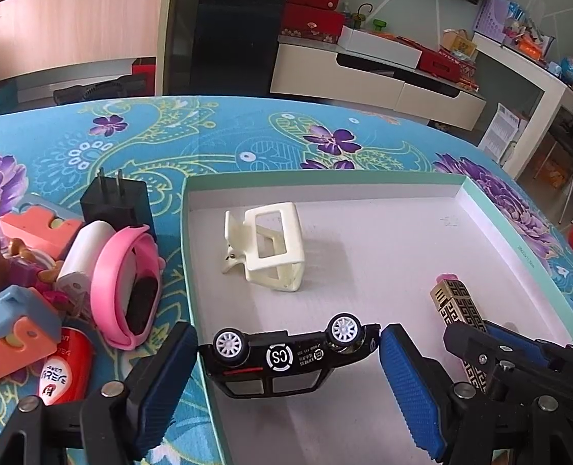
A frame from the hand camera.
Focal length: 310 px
<question>how far is the spot at pixel (398, 258) from the spot at pixel (336, 117) in real life
[A] 32.4 centimeters
[B] 46.0 centimeters
[C] 22.9 centimeters</question>
<answer>C</answer>
<question>What's the distance from my viewpoint to the spot at pixel (398, 258)?
[A] 23.2 centimeters
[B] 11.0 centimeters
[C] 49.0 centimeters</question>
<answer>A</answer>
<question>So how far away from us is the spot at pixel (336, 117) in this picture?
[A] 38.4 centimeters
[B] 77.9 centimeters</question>
<answer>A</answer>
<question>The spot at pixel (81, 53) or the spot at pixel (154, 362), which one's closer?
[A] the spot at pixel (154, 362)
[B] the spot at pixel (81, 53)</question>
<answer>A</answer>
<question>the depth at the spot at pixel (219, 280)?
[A] 31.3 centimeters
[B] 11.4 centimeters
[C] 18.9 centimeters
[D] 52.0 centimeters</question>
<answer>C</answer>
<question>does the spot at pixel (477, 128) sit closer to the lens than the spot at pixel (165, 309) does
[A] Yes
[B] No</question>
<answer>B</answer>
